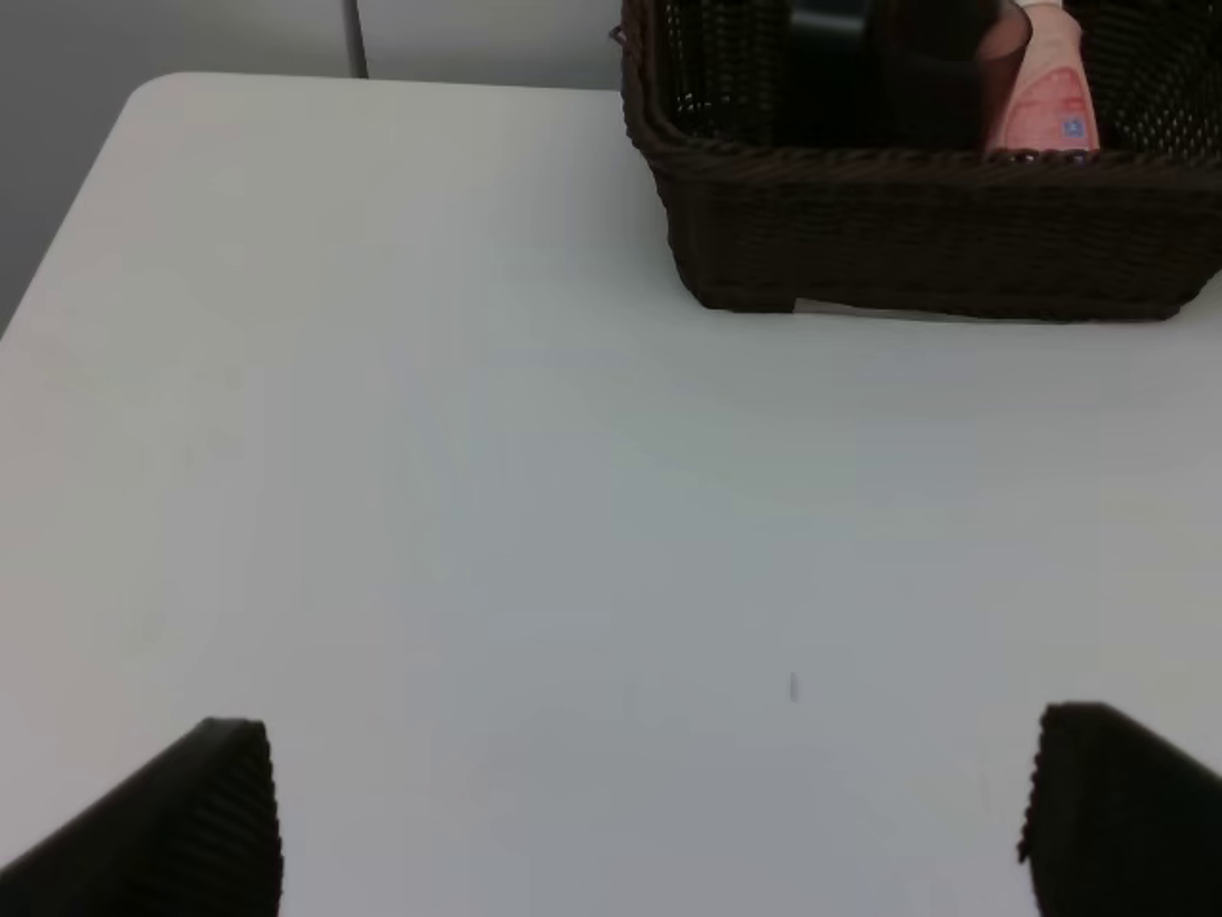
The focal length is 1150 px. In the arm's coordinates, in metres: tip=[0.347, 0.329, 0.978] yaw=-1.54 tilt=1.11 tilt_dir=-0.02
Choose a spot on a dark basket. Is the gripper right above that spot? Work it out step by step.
Dark basket: at (917, 230)
Spot straight below the gripper: below the image
Error right in the image ≈ 0.142 m
Error up in the image ≈ 0.331 m
Image right, in the arm's axes = (cos(yaw), sin(yaw)) = (cos(-1.54), sin(-1.54)) = (0.031, -1.000)
Image up, in the arm's axes = (-sin(yaw), cos(yaw)) = (1.000, 0.031)
Move = error right · image right + error up · image up = 0.142 · (0.031, -1.000) + 0.331 · (1.000, 0.031) = (0.335, -0.132) m
New position = tip + move = (0.347, 0.329) + (0.335, -0.132) = (0.682, 0.197) m
Length of the move = √(0.335² + (-0.132)²) = 0.360 m
Lined up (within 0.02 m)? 0.360 ≥ 0.02, so no
